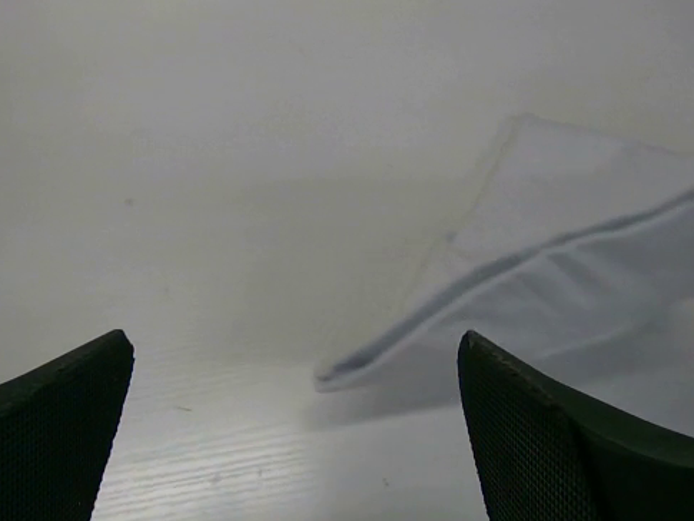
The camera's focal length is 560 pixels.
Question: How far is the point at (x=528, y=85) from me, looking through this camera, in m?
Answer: approximately 0.535 metres

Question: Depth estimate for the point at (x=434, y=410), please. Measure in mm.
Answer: approximately 397 millimetres

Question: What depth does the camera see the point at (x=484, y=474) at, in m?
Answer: approximately 0.125 metres

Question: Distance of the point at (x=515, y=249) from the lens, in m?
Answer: approximately 0.460 metres

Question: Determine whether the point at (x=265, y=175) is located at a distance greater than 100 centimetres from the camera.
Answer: no

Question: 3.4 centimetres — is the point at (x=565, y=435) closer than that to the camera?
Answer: no

